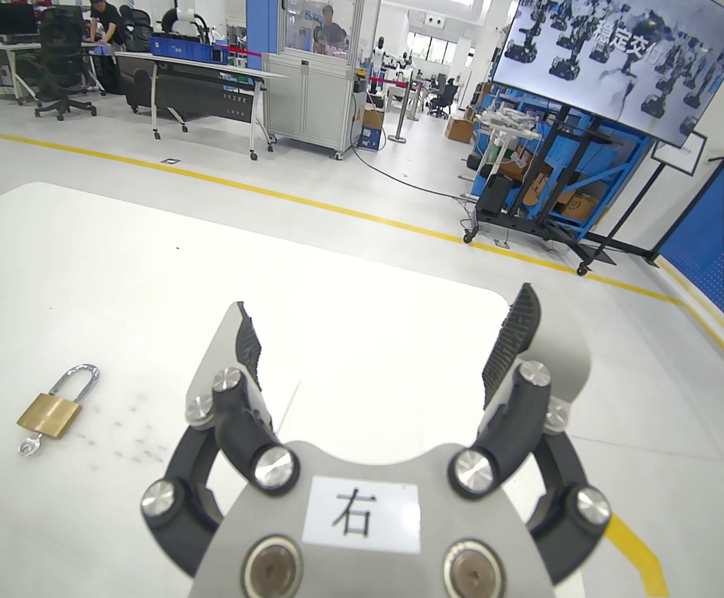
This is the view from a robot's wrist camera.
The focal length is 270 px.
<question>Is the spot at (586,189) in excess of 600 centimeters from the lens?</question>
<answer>no</answer>
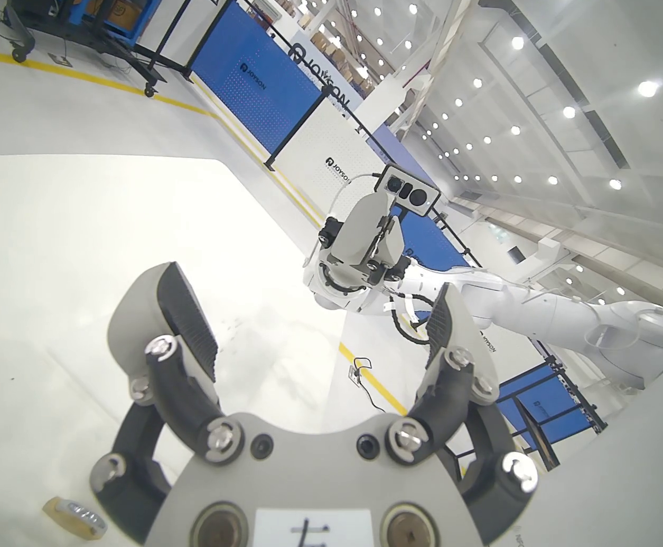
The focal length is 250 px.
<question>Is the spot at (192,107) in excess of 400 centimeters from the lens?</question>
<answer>no</answer>
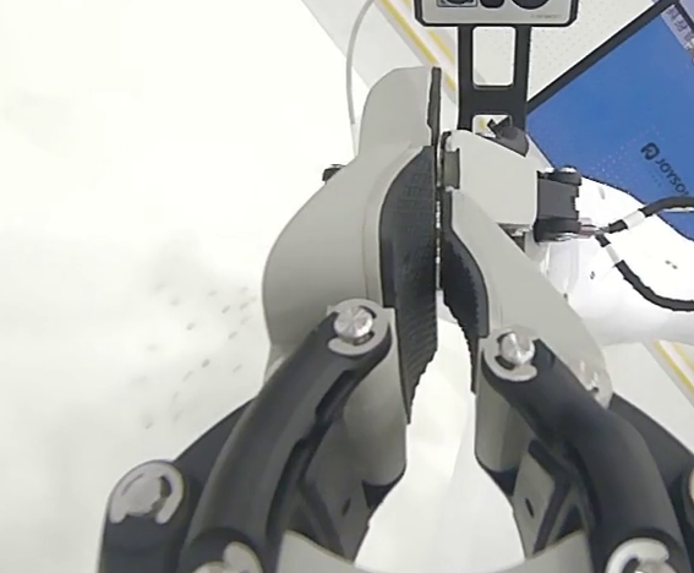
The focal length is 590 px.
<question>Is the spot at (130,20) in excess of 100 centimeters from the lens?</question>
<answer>no</answer>
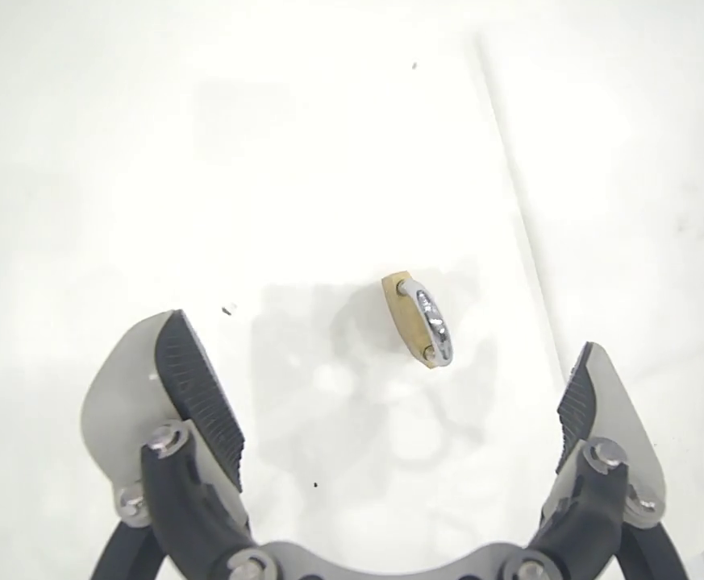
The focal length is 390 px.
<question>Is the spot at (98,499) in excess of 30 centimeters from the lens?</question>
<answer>no</answer>
